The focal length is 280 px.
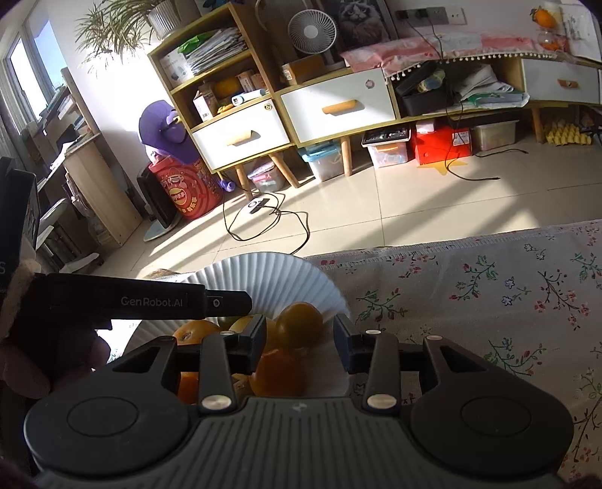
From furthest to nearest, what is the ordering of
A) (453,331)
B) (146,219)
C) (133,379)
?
(146,219)
(453,331)
(133,379)

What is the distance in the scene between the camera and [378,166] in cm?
101.1

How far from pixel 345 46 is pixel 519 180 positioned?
2.630 ft

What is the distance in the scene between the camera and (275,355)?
153 mm

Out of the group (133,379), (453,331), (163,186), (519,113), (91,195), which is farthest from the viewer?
(91,195)

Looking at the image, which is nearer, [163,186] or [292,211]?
[292,211]

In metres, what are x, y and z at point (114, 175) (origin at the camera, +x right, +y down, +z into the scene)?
(-1.226, -0.534, 1.523)

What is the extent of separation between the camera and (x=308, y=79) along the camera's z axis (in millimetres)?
805

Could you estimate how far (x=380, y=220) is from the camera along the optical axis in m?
0.80

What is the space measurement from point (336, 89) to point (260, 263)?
2.630 feet

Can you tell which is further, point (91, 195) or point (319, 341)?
point (91, 195)

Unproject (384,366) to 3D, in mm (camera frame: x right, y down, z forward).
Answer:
(24, 31, 72)

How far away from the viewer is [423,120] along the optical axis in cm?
84.0

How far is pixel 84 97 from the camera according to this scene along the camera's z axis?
3.644 feet

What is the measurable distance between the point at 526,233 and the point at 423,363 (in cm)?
21.2

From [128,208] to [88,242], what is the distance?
39.6cm

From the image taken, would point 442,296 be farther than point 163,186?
No

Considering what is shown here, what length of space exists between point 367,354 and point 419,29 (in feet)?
3.69

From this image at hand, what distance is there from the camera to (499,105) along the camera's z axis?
65.7 cm

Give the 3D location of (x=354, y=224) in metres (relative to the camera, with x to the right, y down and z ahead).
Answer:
(0.169, -0.093, 0.831)

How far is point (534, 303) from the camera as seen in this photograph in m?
0.15

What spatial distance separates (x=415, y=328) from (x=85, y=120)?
1.98 meters

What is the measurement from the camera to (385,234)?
74.8cm
